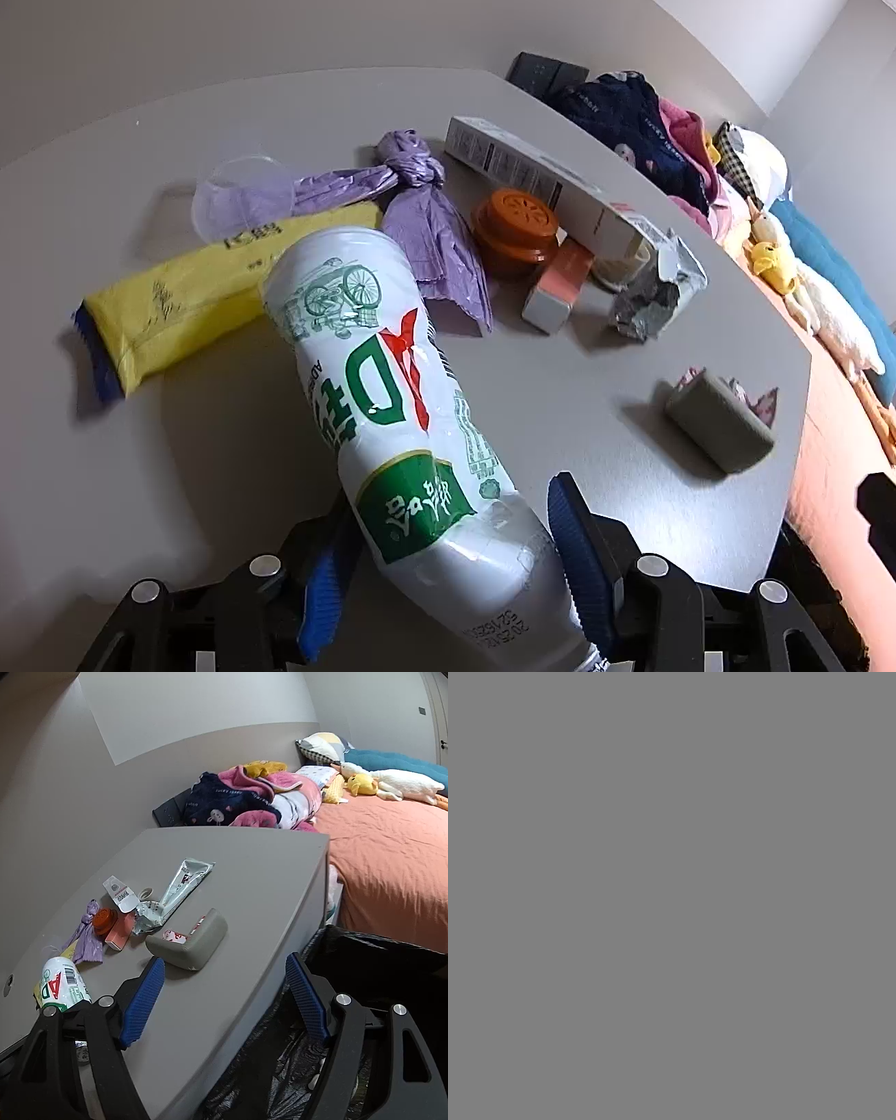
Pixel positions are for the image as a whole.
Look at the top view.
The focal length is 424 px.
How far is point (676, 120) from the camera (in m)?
0.49
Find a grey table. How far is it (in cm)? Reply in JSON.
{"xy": [117, 502], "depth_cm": 9.5}
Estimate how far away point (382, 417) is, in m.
0.09
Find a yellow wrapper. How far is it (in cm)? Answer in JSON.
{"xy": [186, 303], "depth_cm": 11.4}
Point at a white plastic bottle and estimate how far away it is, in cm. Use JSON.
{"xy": [405, 419], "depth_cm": 9.1}
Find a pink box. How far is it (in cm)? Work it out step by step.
Location: (554, 283)
Edge pixels: (539, 276), (578, 297)
Size in the image = √((578 − 539)² + (297 − 276)²) = 44 px
Actual size ≈ 1.9 cm
Distance = focal length × actual size ÷ size in the image = 424 × 1.9 ÷ 44 = 18.3 cm
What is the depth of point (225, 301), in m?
0.12
